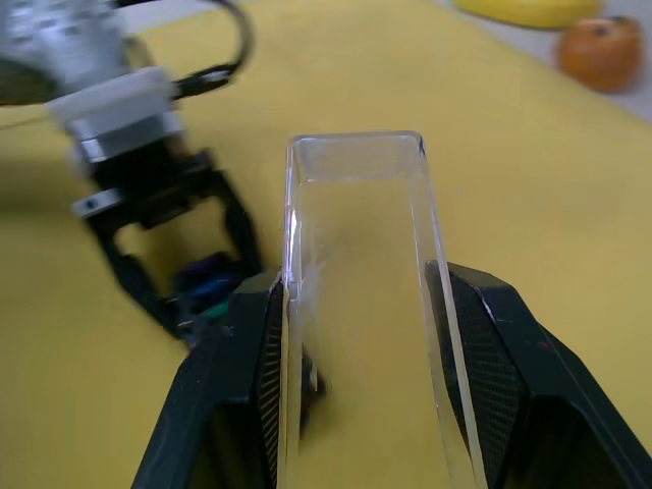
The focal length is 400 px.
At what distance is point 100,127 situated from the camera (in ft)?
0.558

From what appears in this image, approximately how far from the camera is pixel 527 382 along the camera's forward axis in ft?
0.190

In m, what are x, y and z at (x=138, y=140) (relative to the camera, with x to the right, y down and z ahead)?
(-0.084, -0.045, 0.180)

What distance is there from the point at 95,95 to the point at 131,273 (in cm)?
9.1

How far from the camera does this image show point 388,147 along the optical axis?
0.112 meters

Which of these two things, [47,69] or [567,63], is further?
[567,63]

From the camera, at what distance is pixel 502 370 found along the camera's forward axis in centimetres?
6.3

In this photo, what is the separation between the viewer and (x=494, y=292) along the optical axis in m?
0.072

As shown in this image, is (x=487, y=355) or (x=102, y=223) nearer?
(x=487, y=355)

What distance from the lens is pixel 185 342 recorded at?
7.92 inches

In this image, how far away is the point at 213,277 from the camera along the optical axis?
21.5 centimetres

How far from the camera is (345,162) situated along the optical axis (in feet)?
0.371

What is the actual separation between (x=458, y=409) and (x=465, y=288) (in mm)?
23

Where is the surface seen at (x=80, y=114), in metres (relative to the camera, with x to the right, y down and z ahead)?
(-0.101, -0.052, 0.165)

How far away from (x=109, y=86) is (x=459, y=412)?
0.578 ft

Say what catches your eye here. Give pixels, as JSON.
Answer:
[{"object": "cover", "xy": [356, 234]}]

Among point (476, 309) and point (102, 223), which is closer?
point (476, 309)
